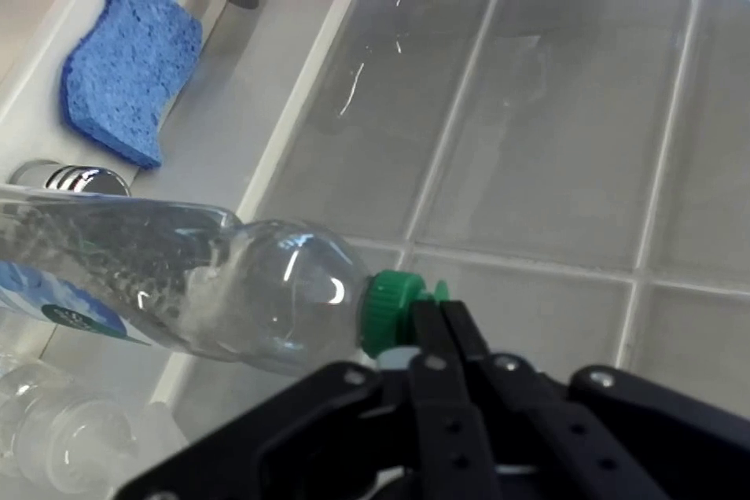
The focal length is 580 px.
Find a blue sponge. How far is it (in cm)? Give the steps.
Pixel: (133, 60)
Edge pixels: (71, 53), (178, 91)
Size in the image = √((178 − 71)² + (91 − 53)²) = 114 px
Physical size ≈ 6.9 cm
Distance = focal length × physical size ÷ size in the image = 580 × 6.9 ÷ 114 = 35.1 cm
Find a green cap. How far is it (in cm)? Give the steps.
Pixel: (398, 288)
Edge pixels: (361, 344), (421, 276)
Size in the image = √((421 − 361)² + (344 − 276)²) = 91 px
Physical size ≈ 2.8 cm
Distance = focal length × physical size ÷ size in the image = 580 × 2.8 ÷ 91 = 17.8 cm
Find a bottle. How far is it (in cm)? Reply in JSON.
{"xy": [0, 403], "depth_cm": 24.5}
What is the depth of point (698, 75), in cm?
25.7
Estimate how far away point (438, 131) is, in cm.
30.5
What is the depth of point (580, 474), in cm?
8.6
